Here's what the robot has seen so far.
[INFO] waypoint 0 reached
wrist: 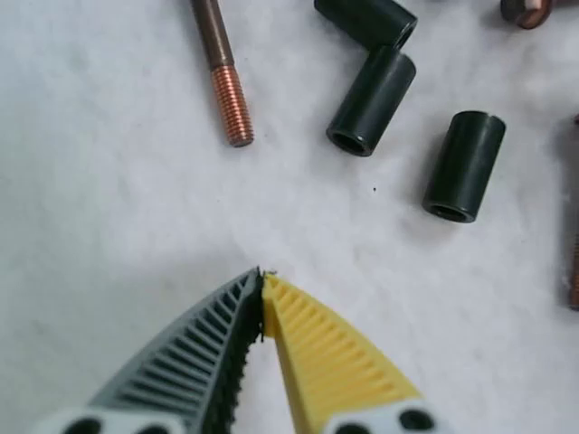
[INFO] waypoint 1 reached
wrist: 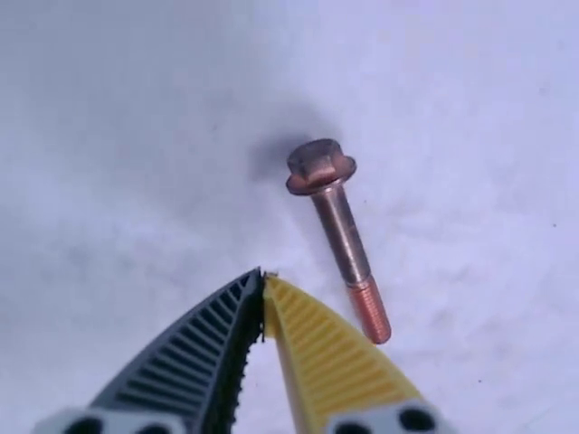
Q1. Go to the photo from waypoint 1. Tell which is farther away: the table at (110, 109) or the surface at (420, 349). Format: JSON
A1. {"answer": "surface at (420, 349)"}

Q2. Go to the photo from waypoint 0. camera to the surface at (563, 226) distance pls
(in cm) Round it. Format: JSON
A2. {"answer_cm": 14}

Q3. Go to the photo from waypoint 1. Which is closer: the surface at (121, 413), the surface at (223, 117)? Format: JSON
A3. {"answer": "surface at (121, 413)"}

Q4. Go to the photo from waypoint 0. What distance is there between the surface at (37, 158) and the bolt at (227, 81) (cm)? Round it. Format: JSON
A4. {"answer_cm": 8}

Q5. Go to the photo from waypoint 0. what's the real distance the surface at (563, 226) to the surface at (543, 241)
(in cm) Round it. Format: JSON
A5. {"answer_cm": 1}

